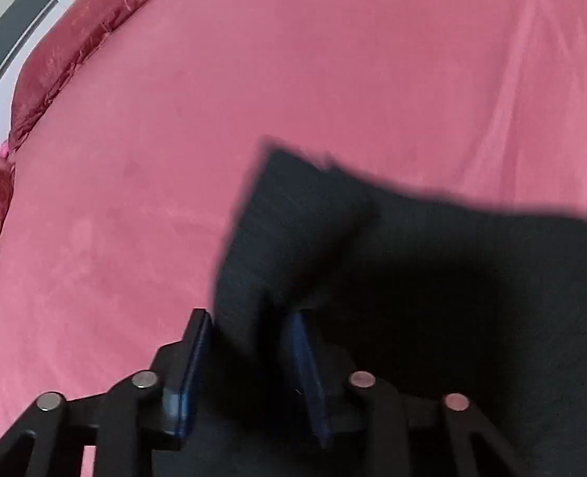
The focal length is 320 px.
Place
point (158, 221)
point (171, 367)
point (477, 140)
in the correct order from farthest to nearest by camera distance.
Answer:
point (158, 221) > point (477, 140) > point (171, 367)

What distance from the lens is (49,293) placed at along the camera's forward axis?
29.9cm

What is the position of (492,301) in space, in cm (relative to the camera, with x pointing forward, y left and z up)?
(11.8, -8.7, -2.7)

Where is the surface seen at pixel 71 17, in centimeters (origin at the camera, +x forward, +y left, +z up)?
(55.5, 57.6, 60.7)

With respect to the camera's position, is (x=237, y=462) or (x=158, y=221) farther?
(x=158, y=221)

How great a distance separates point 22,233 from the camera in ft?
1.36

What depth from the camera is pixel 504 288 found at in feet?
0.38

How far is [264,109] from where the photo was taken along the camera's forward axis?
0.765ft

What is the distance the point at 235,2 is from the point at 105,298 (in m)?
0.39

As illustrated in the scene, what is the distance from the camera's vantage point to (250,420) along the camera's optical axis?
0.13 meters

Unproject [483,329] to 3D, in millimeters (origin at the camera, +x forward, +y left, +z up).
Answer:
(117, -83, -39)

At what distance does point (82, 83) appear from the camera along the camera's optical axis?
540 mm

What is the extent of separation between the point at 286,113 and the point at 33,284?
0.39 metres

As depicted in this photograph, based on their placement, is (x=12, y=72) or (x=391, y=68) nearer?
(x=391, y=68)

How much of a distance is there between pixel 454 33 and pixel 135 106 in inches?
14.15

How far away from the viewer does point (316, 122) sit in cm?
20.7

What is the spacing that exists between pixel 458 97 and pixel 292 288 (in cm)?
15.2

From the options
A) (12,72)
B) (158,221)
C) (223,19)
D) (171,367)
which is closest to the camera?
(171,367)

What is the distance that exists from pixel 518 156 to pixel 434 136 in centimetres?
5.3

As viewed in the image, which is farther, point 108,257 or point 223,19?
point 223,19

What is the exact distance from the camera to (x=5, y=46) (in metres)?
0.81

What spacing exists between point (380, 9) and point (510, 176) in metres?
0.18

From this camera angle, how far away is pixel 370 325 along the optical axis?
0.14 meters
